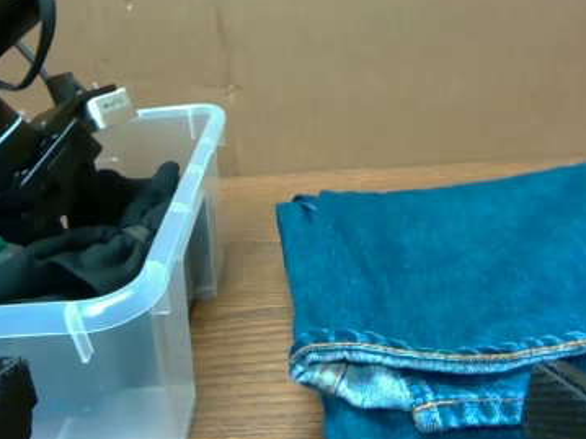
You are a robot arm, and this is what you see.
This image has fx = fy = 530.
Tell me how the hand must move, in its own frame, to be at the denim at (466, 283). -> 0.118 m to the right, 0.120 m down, 0.211 m forward
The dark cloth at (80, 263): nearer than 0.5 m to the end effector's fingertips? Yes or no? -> Yes
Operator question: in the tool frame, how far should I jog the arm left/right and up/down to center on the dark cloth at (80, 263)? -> 0.118 m to the left, 0.097 m down
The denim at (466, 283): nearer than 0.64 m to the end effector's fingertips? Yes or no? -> Yes
